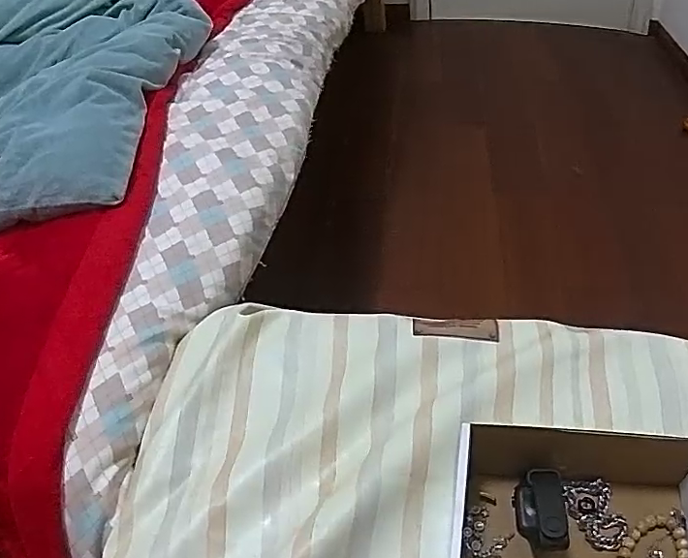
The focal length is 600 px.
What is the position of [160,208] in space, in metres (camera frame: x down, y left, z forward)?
(-0.088, 0.208, 0.658)

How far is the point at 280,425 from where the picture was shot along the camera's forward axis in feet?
1.511

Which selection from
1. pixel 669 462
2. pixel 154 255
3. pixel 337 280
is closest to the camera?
pixel 669 462

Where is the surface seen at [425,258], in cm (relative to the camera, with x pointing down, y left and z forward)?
(-4.6, -17.0, 124.6)

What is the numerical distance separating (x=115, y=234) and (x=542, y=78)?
5.219ft

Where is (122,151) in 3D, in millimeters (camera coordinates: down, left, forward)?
(-164, 263, 671)

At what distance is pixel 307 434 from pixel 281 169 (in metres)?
0.415

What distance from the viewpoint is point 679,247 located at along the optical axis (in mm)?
1205

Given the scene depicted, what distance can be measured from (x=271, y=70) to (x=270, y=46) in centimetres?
8.6

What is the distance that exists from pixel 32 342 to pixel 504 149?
129.0cm

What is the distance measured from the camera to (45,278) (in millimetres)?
563

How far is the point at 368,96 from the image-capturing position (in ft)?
5.852

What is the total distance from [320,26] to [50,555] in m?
1.013

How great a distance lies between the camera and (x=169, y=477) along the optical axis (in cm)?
43.9

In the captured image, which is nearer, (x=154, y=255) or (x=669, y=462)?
(x=669, y=462)

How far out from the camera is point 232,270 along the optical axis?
63.4 cm

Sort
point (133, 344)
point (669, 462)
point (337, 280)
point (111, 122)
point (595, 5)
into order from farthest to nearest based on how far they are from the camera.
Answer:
point (595, 5)
point (337, 280)
point (111, 122)
point (133, 344)
point (669, 462)

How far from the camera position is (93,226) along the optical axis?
0.619 meters

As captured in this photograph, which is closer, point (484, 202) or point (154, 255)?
point (154, 255)

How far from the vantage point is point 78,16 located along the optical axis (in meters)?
0.903

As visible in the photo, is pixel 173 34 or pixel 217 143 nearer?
pixel 217 143

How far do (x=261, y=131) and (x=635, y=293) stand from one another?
0.807m

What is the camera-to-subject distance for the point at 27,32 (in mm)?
885
